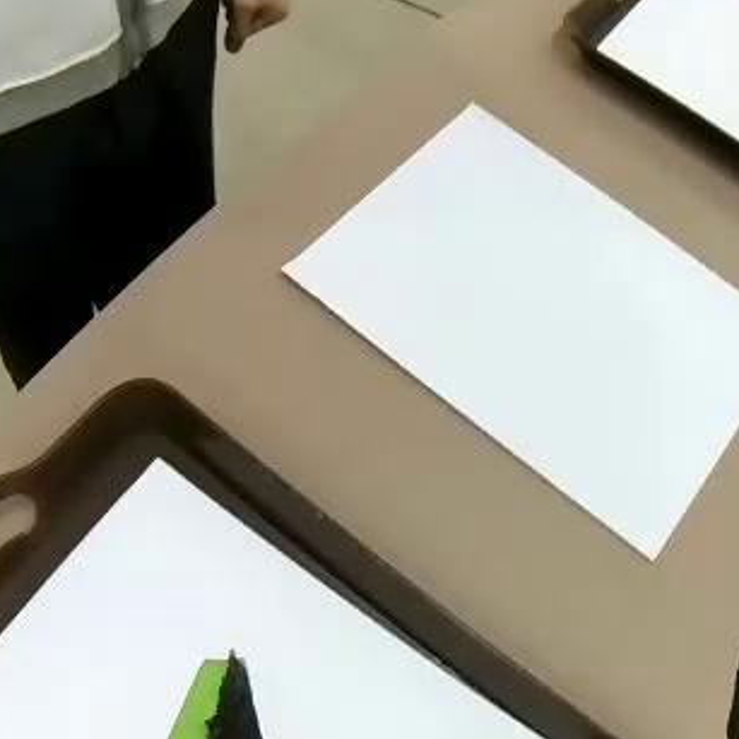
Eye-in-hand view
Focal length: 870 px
Longest side of the paper located at 513,287 — how long? 29.3 centimetres
How far from the camera would you say the paper located at 513,287 is? 57.2 centimetres
